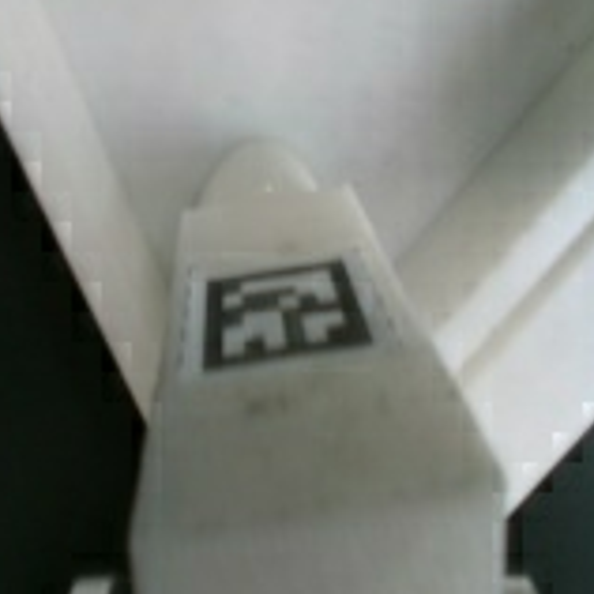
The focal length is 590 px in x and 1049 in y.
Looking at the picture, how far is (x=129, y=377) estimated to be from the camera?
0.11 m

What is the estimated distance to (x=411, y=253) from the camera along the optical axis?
142 millimetres

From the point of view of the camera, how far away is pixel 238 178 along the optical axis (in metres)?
0.13

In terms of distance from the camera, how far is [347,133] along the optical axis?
0.446ft

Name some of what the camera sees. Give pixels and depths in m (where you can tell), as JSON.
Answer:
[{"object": "plate", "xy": [434, 80], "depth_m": 0.137}, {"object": "leg", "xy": [291, 362]}]

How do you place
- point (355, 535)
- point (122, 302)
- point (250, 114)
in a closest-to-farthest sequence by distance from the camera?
1. point (355, 535)
2. point (122, 302)
3. point (250, 114)

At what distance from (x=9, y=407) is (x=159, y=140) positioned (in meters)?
0.05

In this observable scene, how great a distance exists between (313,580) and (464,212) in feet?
0.29

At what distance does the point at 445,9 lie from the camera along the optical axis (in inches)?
5.29

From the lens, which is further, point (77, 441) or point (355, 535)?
point (77, 441)

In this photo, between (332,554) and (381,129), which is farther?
(381,129)

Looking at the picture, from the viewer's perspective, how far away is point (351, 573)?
0.06 metres

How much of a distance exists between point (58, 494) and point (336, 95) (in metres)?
0.09

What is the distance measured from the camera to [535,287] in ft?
0.40

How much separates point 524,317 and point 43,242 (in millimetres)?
102

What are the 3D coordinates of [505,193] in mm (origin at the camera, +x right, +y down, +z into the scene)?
(44, -12, 130)

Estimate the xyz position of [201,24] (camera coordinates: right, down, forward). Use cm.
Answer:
(-2.0, -3.3, 12.6)

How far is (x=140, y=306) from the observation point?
0.374 ft
